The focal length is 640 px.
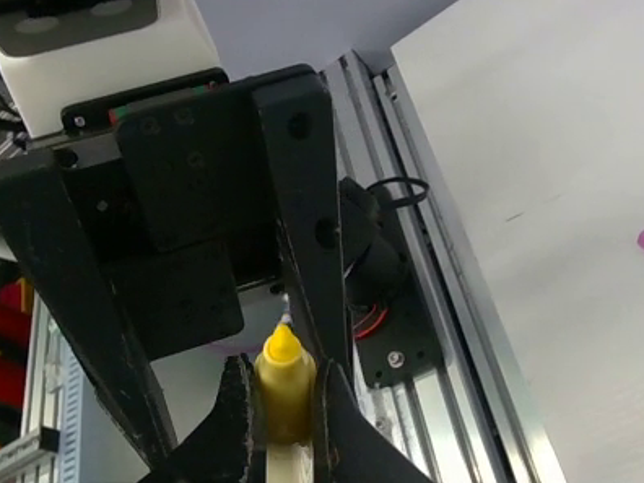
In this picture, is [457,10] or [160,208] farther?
[457,10]

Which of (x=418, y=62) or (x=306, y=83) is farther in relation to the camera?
(x=418, y=62)

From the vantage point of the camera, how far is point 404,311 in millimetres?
540

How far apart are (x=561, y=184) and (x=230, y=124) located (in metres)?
0.41

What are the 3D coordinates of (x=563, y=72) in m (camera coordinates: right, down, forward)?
(0.210, -0.147, 0.570)

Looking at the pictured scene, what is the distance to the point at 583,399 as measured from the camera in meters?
0.44

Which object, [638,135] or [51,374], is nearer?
[638,135]

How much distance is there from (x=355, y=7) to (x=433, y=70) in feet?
0.41

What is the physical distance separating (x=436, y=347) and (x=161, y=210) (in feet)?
1.20

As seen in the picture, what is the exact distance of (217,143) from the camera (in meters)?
0.18

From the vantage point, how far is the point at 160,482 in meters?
0.08

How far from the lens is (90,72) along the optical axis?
0.17 meters

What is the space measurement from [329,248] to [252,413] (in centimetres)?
9.0

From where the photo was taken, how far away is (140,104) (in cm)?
17.4

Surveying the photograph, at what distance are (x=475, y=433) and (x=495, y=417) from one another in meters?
0.02

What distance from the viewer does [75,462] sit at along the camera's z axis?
711 millimetres

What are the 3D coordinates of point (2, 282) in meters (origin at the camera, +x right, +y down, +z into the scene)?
(-1.270, 0.161, 2.472)

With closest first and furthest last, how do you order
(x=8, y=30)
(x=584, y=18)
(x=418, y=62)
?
(x=8, y=30) < (x=584, y=18) < (x=418, y=62)

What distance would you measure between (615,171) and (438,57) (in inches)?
9.47

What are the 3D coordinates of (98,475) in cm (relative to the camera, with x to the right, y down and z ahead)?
(-24.9, 26.1, 68.4)

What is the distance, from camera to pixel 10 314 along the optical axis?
215.1 cm

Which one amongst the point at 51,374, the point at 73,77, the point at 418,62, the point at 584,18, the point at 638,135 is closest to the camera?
the point at 73,77

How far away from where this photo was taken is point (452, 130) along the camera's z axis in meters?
0.61
